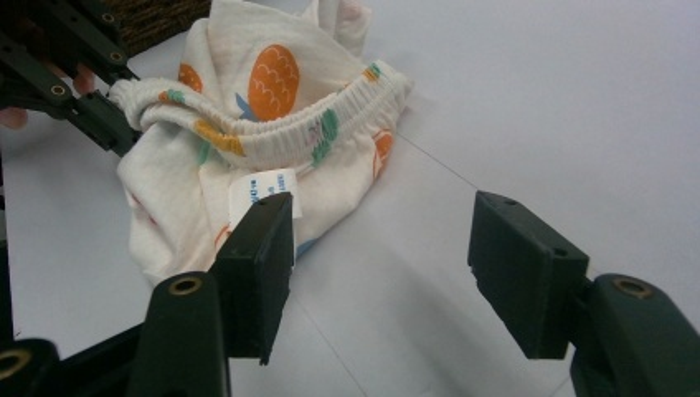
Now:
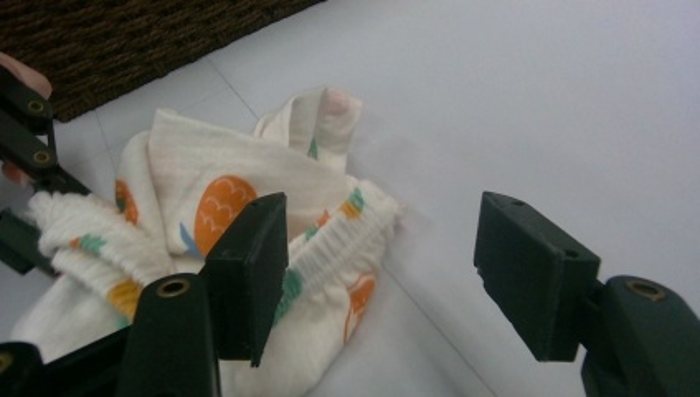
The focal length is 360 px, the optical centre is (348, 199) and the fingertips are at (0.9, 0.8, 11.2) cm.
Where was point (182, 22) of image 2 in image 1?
out of view
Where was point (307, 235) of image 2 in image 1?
[339, 91]
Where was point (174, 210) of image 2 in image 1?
[230, 84]
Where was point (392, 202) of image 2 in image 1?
[402, 76]
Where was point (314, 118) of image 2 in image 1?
[334, 17]
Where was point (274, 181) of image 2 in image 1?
[310, 51]
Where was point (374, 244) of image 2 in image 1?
[390, 105]
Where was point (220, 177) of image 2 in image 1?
[268, 46]
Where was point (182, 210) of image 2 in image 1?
[237, 83]
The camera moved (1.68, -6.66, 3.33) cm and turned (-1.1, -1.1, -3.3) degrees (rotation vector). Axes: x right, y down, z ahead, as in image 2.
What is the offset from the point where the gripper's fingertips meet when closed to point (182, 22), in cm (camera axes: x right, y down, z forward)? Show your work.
In image 1: out of view, so can't triangulate
Estimated depth ≈ 26.4 cm
Right of the camera ≈ -12.3 cm
Down from the camera ≈ -13.1 cm
Offset = (right, down, depth) - fingertips = (-12.3, -13.1, 26.4) - (0.9, 0.8, 11.2) = (-13.2, -13.9, 15.2) cm
Would closing now pinch that exact spot? no
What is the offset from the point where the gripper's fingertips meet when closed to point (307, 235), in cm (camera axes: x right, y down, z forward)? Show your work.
In image 1: (339, 91)
Lens distortion: small
With the camera's turn undone = (339, 91) rotated by (1.1, 1.1, 3.3) degrees = (352, 83)
Disparity in y = 83 - 235 = -152 px
Pixels from centre = 83 - 199 = -116 px
Depth = (focal length * move down - pixels from centre * move ahead) / disparity = (360 * (-6.66) - (-116) * 3.33) / (-152) = (-2397.6 - (-386.28)) / (-152) = -2011.32 / (-152) = 13.2 cm
Right of the camera = (x - centre x) * depth / focal length = (307 - 348) * 13.2 / 360 = -1.5 cm
Down from the camera = (y - centre y) * depth / focal length = (235 - 199) * 13.2 / 360 = 1.3 cm
Offset = (right, down, depth) - fingertips = (-1.5, 1.3, 13.2) - (0.9, 0.8, 11.2) = (-2.4, 0.5, 2.0) cm
Would closing now pinch that exact spot? no
